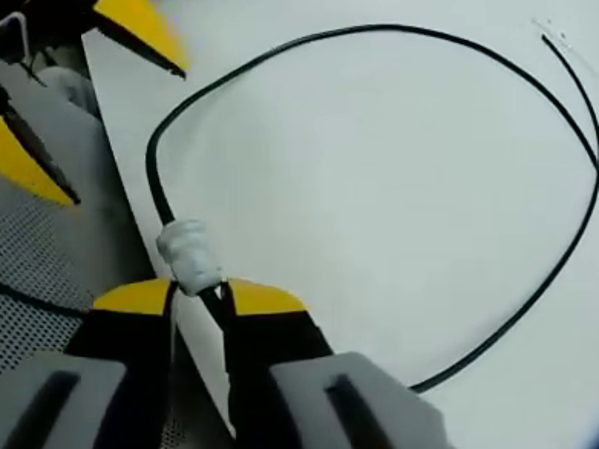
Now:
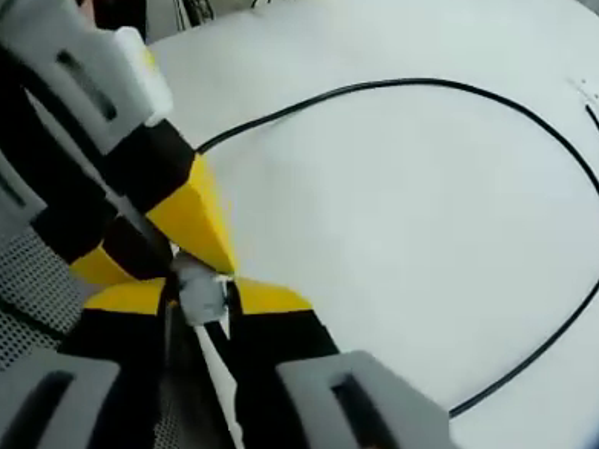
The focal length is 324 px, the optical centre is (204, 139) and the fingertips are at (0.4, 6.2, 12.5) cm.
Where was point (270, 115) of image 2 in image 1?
[228, 74]
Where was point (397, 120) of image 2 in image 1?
[357, 66]
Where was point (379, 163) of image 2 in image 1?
[341, 108]
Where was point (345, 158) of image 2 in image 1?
[306, 107]
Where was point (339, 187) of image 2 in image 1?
[301, 136]
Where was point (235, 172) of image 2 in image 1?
[197, 137]
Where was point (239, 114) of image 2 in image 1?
[198, 78]
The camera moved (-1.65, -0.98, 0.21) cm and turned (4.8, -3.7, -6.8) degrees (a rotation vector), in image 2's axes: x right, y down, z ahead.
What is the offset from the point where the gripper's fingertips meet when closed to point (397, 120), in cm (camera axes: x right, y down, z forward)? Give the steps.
Same point in image 1: (357, 66)
Lens distortion: too large to triangulate
Depth by eye ≈ 27.8 cm
Right of the camera ≈ 19.0 cm
Down from the camera ≈ -1.9 cm
From the fingertips = (right, down, depth) − fingertips = (19.0, -1.9, 27.8) − (0.4, 6.2, 12.5) = (18.6, -8.1, 15.3) cm
Is that point where the fingertips would close? no
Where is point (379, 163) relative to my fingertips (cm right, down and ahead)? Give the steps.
Same point in image 1: (341, 108)
Lens distortion: too large to triangulate
Depth by eye ≈ 25.1 cm
Right of the camera ≈ 15.1 cm
Down from the camera ≈ 2.0 cm
From the fingertips = (right, down, depth) − fingertips = (15.1, 2.0, 25.1) − (0.4, 6.2, 12.5) = (14.7, -4.2, 12.6) cm
Is that point where the fingertips would close? no
